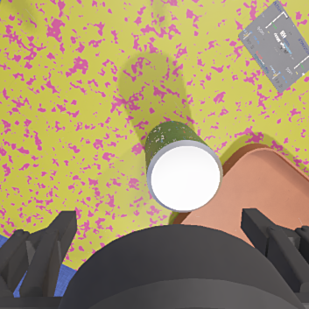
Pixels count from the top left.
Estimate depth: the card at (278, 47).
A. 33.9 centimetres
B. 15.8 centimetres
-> A
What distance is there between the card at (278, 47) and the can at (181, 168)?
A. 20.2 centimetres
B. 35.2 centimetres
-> A
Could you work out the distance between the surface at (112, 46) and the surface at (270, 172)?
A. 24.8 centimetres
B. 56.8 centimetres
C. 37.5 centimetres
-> A
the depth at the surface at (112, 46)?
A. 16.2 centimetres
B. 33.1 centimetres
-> B
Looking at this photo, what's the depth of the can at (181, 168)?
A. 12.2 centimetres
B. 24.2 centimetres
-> B
